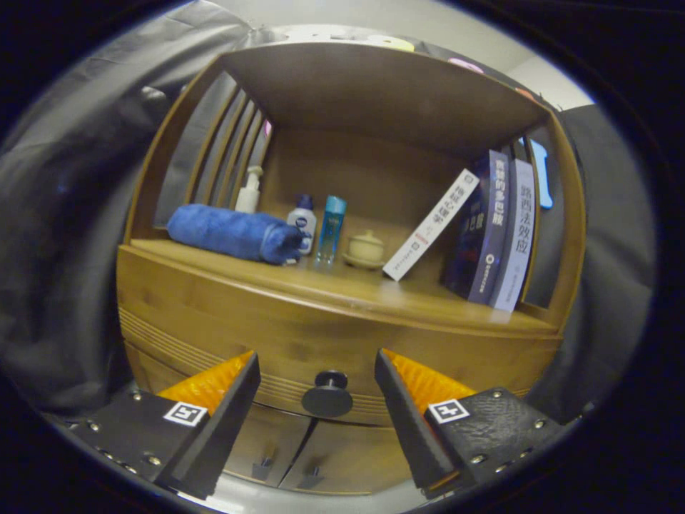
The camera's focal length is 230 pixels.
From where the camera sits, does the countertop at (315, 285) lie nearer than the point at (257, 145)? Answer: yes
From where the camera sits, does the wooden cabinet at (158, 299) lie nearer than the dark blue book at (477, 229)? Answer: yes
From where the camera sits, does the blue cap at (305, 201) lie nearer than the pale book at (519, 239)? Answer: no
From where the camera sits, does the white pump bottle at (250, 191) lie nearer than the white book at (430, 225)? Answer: no
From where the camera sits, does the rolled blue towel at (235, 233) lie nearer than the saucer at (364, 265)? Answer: yes
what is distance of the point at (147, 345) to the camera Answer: About 16.0 centimeters.
